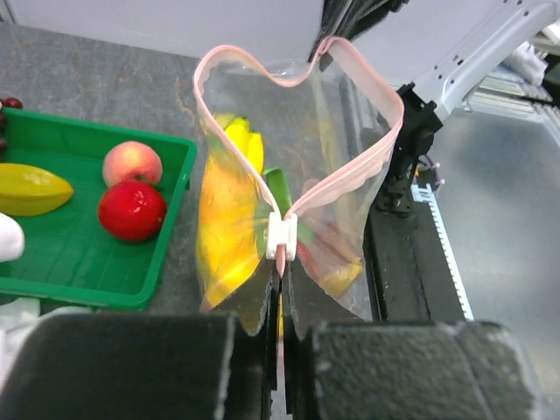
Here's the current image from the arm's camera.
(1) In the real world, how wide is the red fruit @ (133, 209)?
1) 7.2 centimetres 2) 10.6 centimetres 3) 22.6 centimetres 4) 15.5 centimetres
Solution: 1)
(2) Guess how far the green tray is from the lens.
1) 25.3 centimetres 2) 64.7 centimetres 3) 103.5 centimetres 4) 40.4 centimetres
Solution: 4)
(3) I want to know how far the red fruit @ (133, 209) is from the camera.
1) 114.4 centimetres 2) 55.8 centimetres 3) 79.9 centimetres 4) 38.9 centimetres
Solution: 4)
